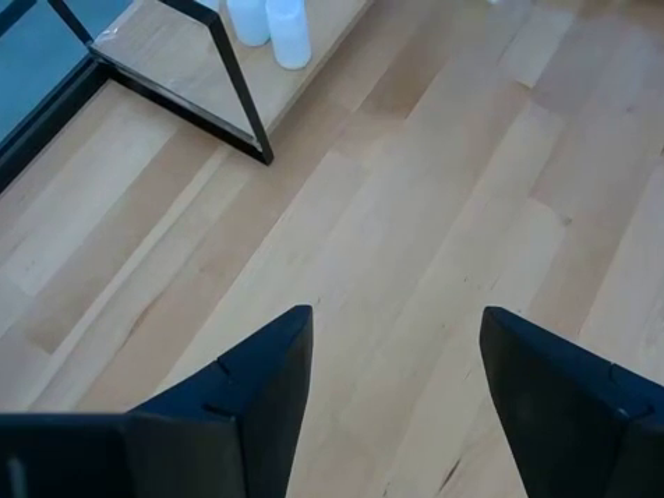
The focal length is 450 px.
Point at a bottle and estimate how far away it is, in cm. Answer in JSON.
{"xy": [297, 56], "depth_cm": 40.5}
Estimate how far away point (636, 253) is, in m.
0.41
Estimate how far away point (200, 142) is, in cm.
44.6
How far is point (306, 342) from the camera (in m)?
0.10
